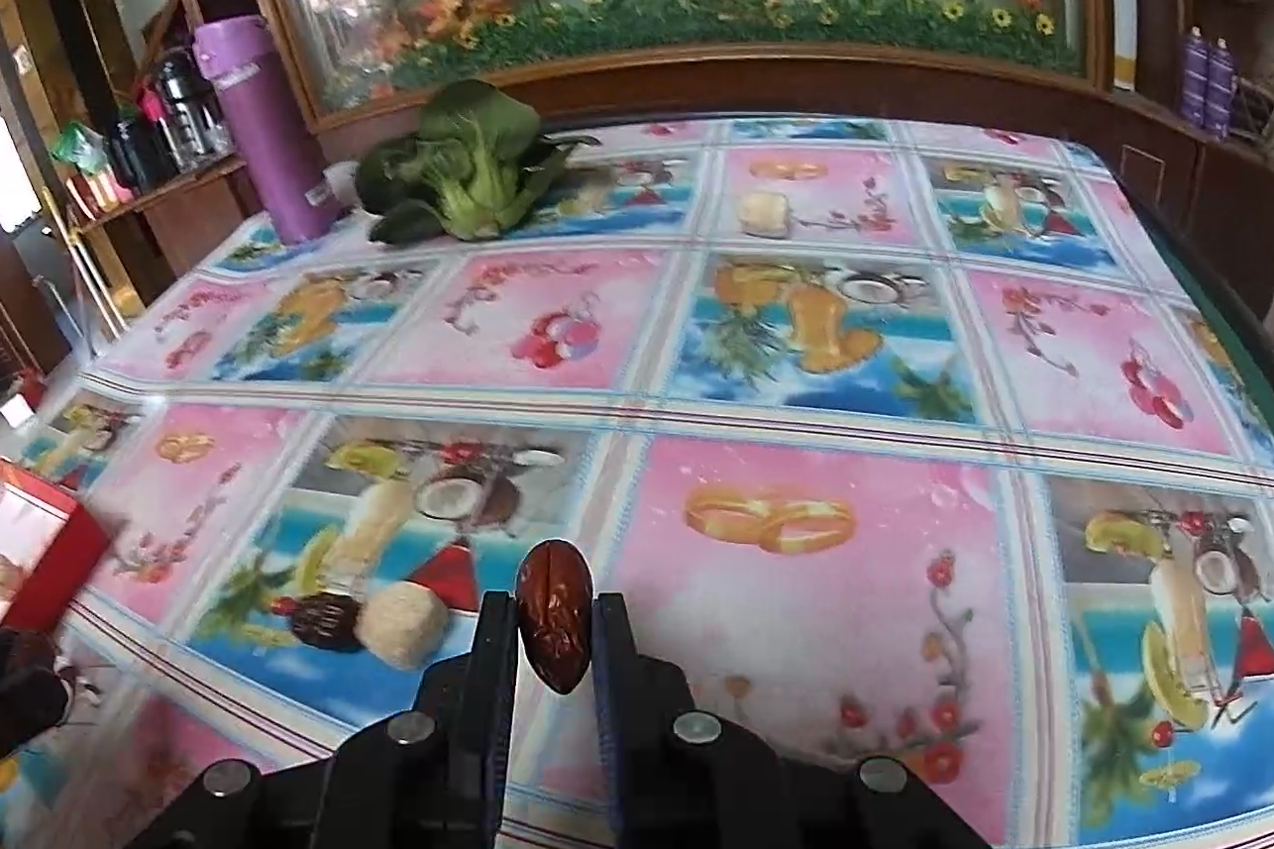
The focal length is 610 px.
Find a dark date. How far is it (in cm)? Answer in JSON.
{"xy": [551, 580], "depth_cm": 12.2}
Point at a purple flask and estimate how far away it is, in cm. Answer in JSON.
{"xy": [238, 56], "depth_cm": 36.5}
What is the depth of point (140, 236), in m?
1.684
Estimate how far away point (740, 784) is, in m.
0.066
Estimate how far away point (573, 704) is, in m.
0.151
